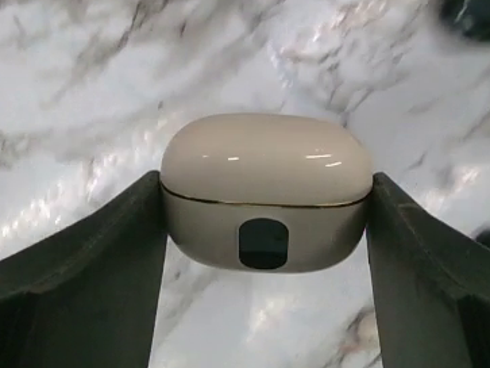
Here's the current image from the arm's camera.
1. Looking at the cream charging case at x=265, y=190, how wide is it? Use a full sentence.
Edge to edge, the cream charging case at x=265, y=190 spans 5.0 cm.
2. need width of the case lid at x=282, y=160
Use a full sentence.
In reality, the case lid at x=282, y=160 is 2.3 cm wide.
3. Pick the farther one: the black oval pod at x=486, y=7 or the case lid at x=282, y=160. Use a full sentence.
Measured from the camera, the farther of the black oval pod at x=486, y=7 and the case lid at x=282, y=160 is the black oval pod.
